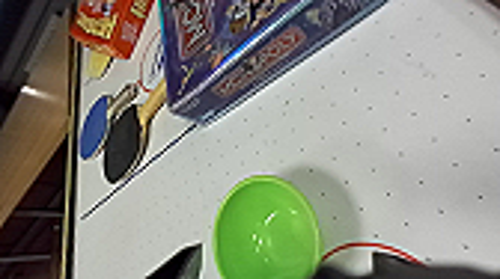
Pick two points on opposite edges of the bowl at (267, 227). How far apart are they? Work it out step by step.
True span ≈ 10.0 cm
Opposite edges: (215, 227), (316, 227)
Span in the image = 316 − 215 = 101 px
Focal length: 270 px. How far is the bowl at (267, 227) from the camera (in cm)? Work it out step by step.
Distance from the camera = focal length × true span / span in the image = 270 × 10.0 / 101 = 26.7 cm
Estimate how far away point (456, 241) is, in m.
0.19
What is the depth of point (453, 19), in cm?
22.4
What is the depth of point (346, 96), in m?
0.27
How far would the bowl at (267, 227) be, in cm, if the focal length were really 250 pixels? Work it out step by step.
Distance from the camera = focal length × true span / span in the image = 250 × 10.0 / 101 = 24.8 cm
